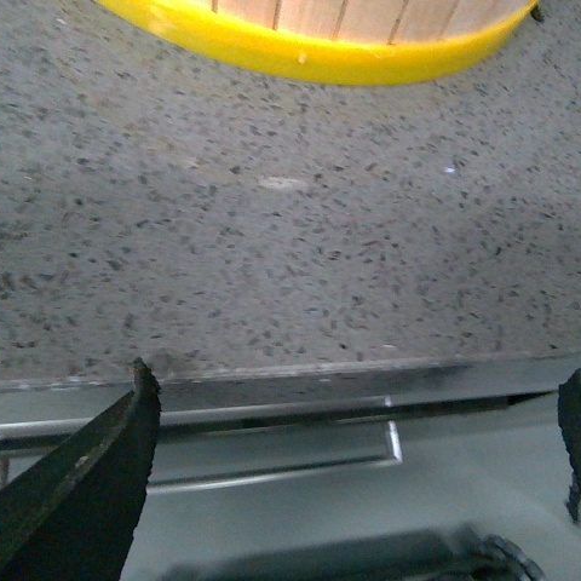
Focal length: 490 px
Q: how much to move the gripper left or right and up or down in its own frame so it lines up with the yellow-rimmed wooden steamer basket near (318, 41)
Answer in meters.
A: left by 0.007 meters, up by 0.064 meters
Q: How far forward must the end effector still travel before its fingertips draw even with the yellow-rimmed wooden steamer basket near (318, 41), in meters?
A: 0.082 meters
